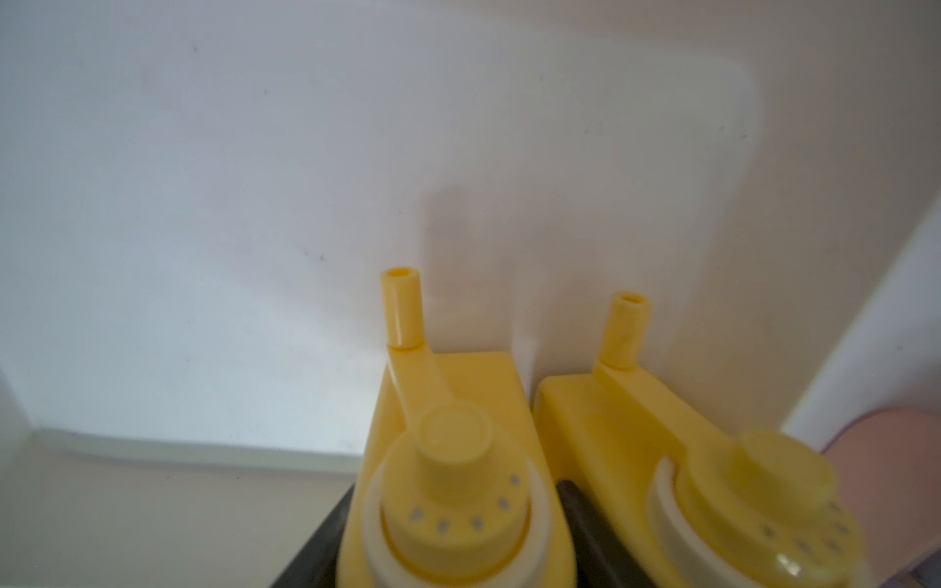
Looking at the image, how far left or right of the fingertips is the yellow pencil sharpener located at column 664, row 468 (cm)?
Right 4.5 centimetres
